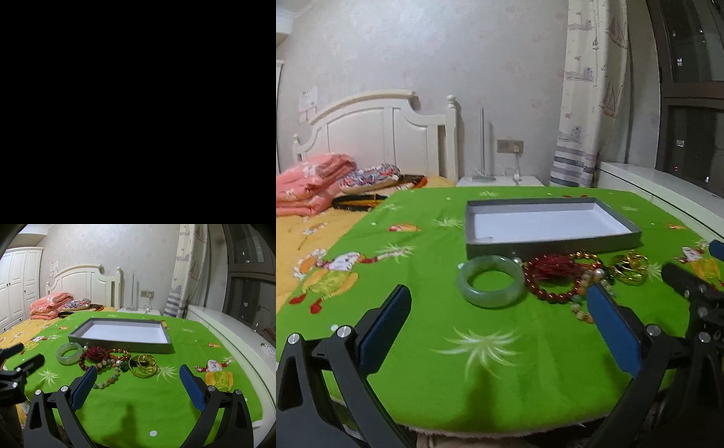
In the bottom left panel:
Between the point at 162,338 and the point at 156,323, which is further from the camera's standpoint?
the point at 156,323

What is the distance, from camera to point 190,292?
0.749 m

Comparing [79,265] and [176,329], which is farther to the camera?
[79,265]

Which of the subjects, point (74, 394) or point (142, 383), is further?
point (142, 383)

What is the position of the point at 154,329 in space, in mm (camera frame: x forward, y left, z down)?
(410, -59, -34)

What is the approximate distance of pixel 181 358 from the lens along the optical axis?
258mm

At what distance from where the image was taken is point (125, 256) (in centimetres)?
109.8

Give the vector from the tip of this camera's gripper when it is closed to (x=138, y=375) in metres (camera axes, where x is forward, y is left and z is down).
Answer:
(0.075, 0.003, 0.038)

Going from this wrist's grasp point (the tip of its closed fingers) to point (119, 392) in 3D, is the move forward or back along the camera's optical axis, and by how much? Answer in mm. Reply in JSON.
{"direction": "forward", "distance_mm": 36}

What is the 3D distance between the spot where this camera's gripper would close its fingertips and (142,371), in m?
0.094

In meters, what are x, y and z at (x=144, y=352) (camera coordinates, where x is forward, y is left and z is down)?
(0.277, -0.015, 0.038)

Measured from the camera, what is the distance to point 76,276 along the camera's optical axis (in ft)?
3.981

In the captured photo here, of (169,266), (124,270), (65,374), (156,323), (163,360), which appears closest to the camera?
(65,374)

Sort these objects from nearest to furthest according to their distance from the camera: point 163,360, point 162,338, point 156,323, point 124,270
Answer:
point 163,360
point 162,338
point 156,323
point 124,270

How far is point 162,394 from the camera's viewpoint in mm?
167

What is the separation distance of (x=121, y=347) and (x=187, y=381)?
203 mm

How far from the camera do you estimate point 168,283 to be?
47.84 inches

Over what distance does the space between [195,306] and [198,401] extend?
81.7cm

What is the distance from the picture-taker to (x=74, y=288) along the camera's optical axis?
1.315 meters

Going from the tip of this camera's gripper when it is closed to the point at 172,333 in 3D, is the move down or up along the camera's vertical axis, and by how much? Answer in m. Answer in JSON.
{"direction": "up", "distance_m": 0.051}

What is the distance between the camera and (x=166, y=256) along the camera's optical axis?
1.041 meters

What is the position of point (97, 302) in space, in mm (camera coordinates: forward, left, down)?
(1398, 592, -508)

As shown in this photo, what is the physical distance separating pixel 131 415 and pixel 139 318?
0.451m

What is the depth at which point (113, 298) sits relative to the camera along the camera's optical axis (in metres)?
1.367

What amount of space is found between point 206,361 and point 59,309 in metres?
1.570

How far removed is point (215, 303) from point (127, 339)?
3.114 feet

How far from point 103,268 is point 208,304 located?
137.5 cm
